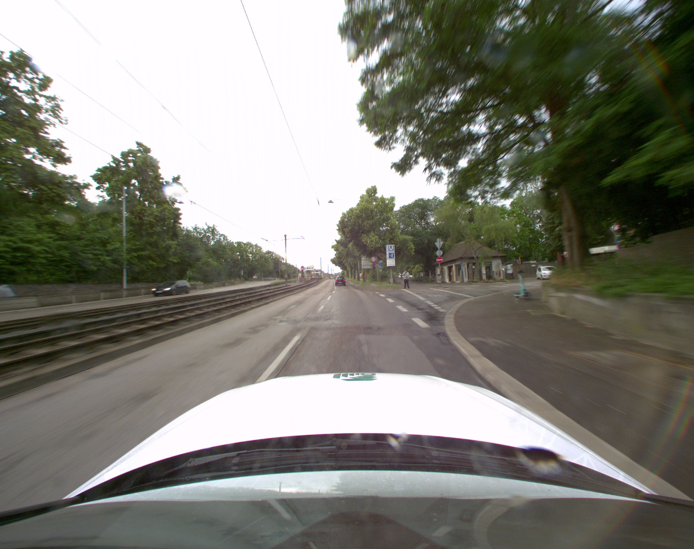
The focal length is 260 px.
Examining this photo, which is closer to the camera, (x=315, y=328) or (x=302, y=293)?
(x=315, y=328)

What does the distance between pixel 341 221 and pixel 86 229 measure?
23.1m

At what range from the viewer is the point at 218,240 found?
74.3 meters

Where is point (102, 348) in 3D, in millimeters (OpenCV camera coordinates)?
(-4957, 1471, 5432)

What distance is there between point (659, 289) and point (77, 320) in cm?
1540

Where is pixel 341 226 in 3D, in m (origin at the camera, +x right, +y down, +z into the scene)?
(-0.68, -5.72, 31.99)

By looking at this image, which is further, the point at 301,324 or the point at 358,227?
the point at 358,227

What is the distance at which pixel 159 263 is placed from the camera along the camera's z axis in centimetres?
2993

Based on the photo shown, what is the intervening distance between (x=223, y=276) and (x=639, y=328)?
66695 mm

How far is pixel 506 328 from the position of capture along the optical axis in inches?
247

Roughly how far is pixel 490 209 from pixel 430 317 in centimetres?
2402

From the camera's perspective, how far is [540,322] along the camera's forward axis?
6.66 metres

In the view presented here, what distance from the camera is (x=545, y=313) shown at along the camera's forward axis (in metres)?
7.77

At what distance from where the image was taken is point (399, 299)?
14.2 meters

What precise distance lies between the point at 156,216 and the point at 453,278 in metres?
36.8

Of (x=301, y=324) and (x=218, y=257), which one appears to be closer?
(x=301, y=324)

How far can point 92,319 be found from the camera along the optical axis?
8510mm

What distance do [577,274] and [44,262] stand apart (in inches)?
1207

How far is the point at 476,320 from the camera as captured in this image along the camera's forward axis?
774 centimetres

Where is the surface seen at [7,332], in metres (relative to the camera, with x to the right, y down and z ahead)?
(-9.14, 1.53, 7.25)

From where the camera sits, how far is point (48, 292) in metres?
19.4

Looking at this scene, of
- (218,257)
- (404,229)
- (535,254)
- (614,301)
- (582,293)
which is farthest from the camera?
(218,257)

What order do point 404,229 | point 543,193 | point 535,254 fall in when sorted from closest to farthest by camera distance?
point 543,193
point 404,229
point 535,254
